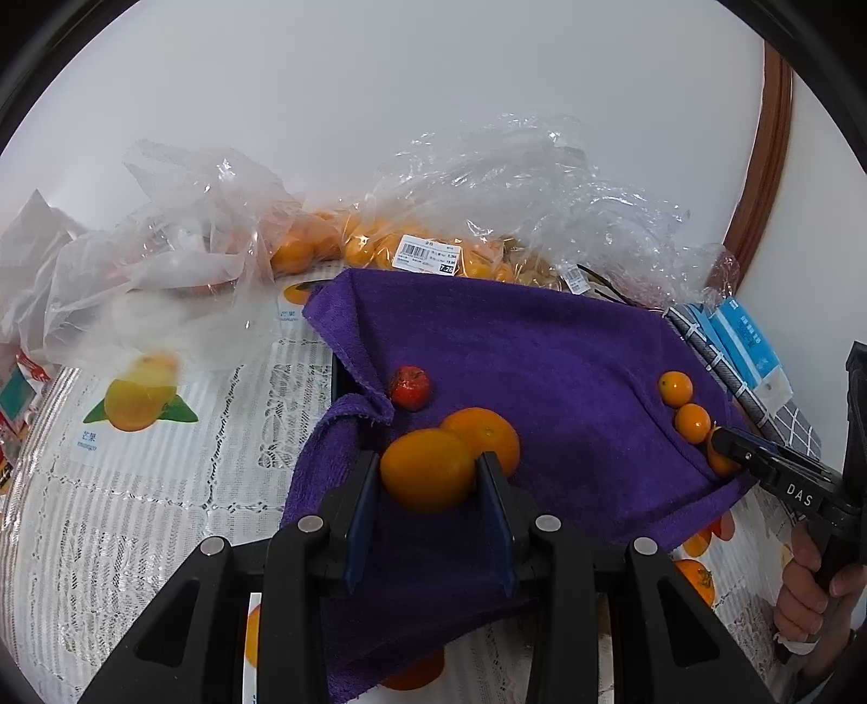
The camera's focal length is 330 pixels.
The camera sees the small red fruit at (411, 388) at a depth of seven inches.
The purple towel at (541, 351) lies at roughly ten inches from the camera.
